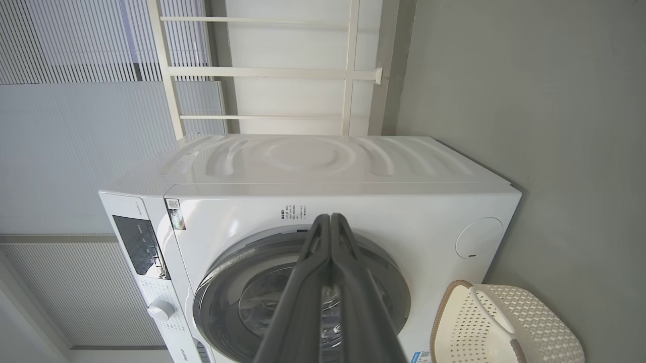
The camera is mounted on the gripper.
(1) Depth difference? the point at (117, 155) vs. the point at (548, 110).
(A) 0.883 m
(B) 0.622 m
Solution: B
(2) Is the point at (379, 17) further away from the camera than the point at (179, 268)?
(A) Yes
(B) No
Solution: A
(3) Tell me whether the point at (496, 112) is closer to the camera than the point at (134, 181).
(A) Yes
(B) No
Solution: B
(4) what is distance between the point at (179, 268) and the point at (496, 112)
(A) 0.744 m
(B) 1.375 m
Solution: A
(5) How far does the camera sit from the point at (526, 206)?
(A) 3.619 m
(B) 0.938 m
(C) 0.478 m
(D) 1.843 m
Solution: C
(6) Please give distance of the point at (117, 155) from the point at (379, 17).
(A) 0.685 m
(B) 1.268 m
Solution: B
